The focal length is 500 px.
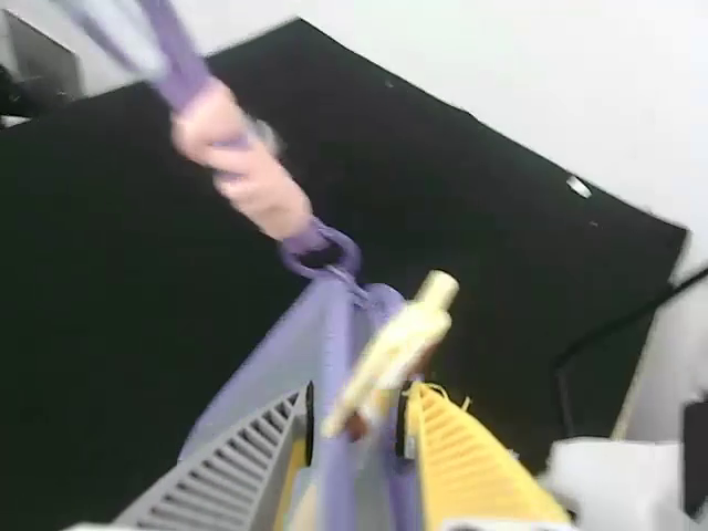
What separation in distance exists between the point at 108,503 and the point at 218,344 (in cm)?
11.9

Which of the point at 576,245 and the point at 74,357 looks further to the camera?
the point at 576,245

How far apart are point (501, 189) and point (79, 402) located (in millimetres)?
415

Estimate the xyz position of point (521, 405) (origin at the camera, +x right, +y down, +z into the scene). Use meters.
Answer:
(0.135, 0.109, 0.381)

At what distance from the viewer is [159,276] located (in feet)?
1.295

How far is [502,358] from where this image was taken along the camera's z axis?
401 millimetres

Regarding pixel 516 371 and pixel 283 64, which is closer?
pixel 516 371

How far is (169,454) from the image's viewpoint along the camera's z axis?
0.323 meters

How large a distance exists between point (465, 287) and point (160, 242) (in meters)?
0.258

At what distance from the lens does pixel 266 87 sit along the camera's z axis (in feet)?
1.788

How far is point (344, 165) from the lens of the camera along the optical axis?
19.60 inches

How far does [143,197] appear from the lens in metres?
0.436

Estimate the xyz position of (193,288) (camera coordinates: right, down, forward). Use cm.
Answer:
(-11.7, 2.2, 39.4)

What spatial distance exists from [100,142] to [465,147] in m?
0.363

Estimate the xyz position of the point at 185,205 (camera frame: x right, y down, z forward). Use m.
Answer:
(-0.137, -0.048, 0.438)

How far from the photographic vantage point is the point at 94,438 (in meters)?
0.322

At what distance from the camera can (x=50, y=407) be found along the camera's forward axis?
32.8cm

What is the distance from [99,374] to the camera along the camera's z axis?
1.130 ft

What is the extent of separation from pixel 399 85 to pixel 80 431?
47.2cm

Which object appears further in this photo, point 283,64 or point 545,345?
point 283,64

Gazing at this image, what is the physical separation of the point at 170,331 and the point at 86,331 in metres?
0.057
